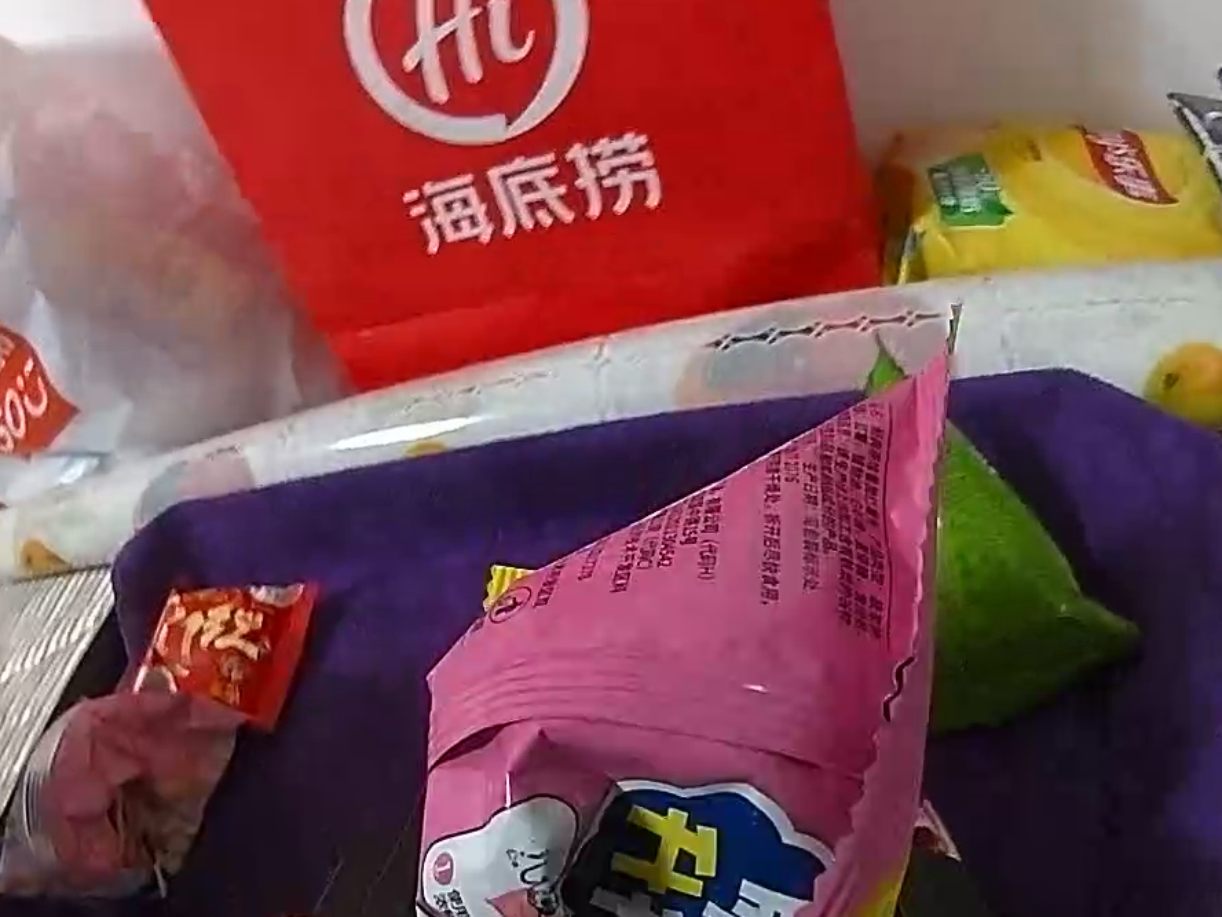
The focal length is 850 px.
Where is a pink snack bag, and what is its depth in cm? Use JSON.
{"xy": [672, 796], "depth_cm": 7.3}
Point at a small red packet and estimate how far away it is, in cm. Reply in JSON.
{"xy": [227, 647], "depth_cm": 24.6}
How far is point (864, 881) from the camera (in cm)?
7.1
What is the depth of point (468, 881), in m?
0.073
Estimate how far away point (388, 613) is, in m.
0.264
